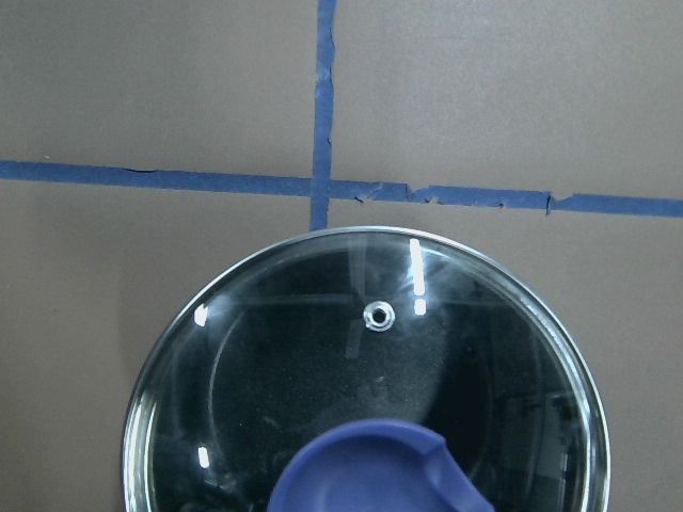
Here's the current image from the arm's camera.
Query: what is distance of the spot at pixel 2,332 to the camera
(Unit: meters)
Result: About 0.261 metres.
Query: Please report the distance between the lens and the spot at pixel 258,191. (Unit: meters)
Result: About 0.268 metres.
Query: Estimate the camera's range to the spot at pixel 104,321. (Unit: meters)
Result: About 0.263 metres.
